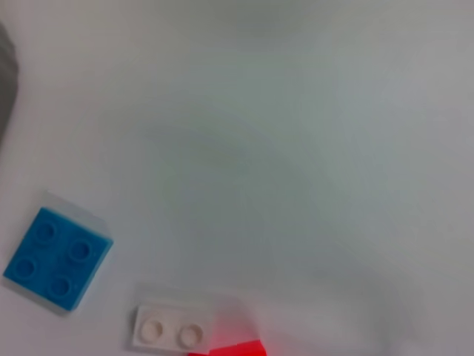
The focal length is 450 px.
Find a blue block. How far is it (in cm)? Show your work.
Pixel: (58, 258)
Endpoints: (37, 295), (77, 223)
Span in pixels = sqrt((77 - 37)**2 + (295 - 223)**2) = 82 px
True span ~ 3.2 cm
Depth = focal length * true span / span in pixels = 450 * 3.2 / 82 = 17.6 cm
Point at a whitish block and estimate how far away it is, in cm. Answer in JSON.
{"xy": [173, 329], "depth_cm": 18.2}
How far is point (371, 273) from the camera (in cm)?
19.9
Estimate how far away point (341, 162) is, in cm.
20.4
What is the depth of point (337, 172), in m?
0.203
